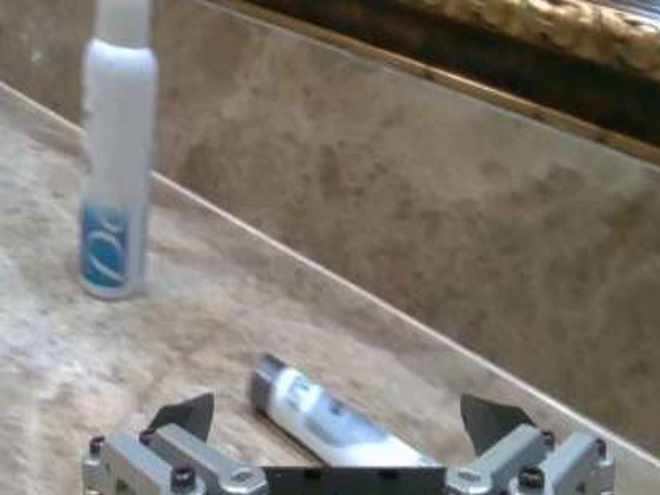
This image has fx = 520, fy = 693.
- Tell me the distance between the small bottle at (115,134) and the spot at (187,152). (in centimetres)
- 17.1 cm
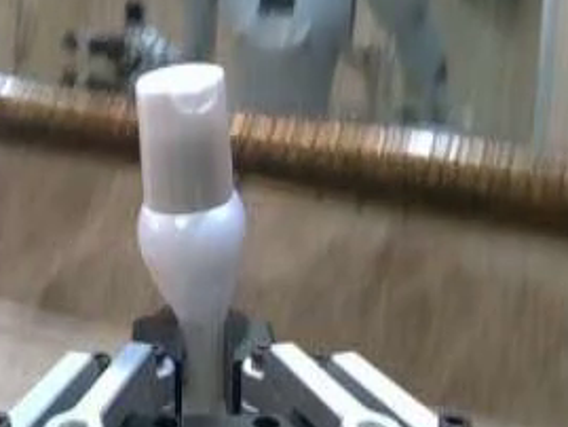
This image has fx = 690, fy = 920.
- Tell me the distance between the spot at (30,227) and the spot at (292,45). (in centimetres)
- 81.6 cm
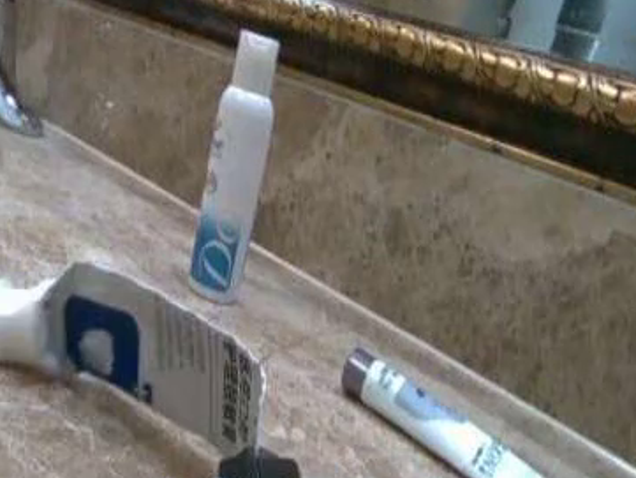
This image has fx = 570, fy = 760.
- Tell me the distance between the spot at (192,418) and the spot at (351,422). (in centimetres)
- 11.2 cm
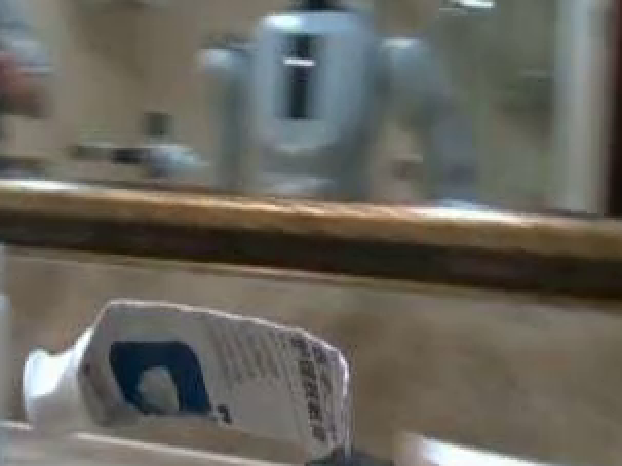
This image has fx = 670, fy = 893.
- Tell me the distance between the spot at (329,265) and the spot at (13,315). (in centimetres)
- 31.2 cm
